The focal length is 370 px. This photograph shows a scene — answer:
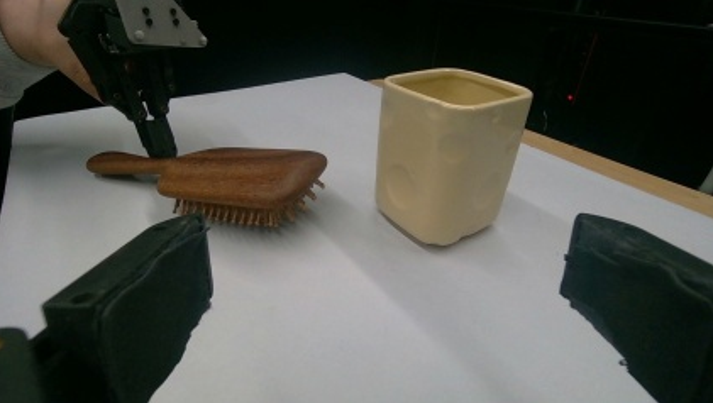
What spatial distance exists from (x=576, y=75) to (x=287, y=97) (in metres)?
1.727

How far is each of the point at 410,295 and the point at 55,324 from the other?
201 mm

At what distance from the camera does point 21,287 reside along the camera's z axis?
23.3 centimetres

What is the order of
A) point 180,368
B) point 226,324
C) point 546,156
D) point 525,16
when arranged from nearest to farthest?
1. point 180,368
2. point 226,324
3. point 546,156
4. point 525,16

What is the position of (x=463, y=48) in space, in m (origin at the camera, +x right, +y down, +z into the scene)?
(0.432, -0.621, 1.488)

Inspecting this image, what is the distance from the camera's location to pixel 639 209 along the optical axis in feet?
1.077

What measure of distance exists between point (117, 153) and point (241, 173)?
6.57 inches

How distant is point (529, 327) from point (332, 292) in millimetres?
119

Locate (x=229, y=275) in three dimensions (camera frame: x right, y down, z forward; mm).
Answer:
(-85, 50, 246)

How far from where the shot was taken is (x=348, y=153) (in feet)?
1.340

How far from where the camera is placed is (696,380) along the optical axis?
61mm

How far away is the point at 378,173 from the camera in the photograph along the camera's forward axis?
0.288m

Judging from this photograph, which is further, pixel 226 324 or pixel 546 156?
pixel 546 156

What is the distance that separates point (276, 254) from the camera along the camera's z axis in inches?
10.38

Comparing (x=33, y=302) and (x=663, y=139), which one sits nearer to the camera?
(x=33, y=302)

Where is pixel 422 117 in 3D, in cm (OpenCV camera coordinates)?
(4.1, -5.2, 22.7)

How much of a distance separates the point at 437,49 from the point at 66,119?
1382mm

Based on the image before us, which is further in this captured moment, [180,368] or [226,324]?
[226,324]

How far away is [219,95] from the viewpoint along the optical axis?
56.8cm

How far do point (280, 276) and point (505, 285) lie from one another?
149 millimetres

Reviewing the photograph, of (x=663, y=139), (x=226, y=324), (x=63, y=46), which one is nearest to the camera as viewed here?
(x=226, y=324)

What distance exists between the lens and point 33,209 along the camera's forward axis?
11.96 inches

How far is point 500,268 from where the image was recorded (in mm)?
257
